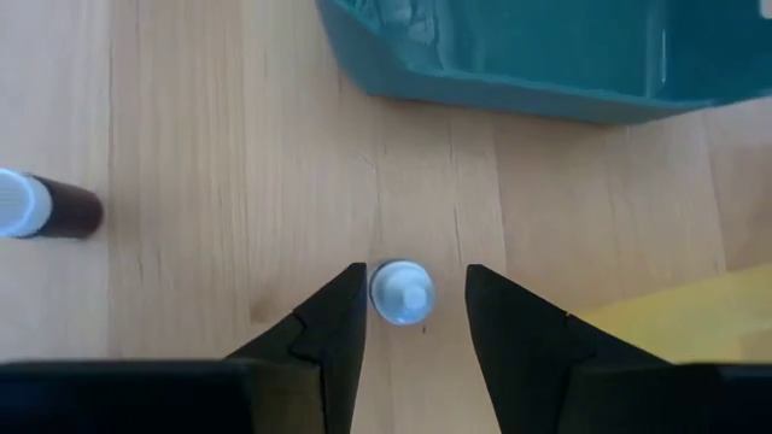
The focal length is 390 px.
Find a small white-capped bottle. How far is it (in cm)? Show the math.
Pixel: (403, 294)
Edge pixels: (402, 259), (402, 324)
Size in the image = 324 - 259 = 65 px
True size: about 2.0 cm
Depth = focal length * true size / size in the image = 390 * 2.0 / 65 = 12.0 cm
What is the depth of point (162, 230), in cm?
13.6
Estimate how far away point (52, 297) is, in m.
0.130
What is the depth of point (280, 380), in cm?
4.2
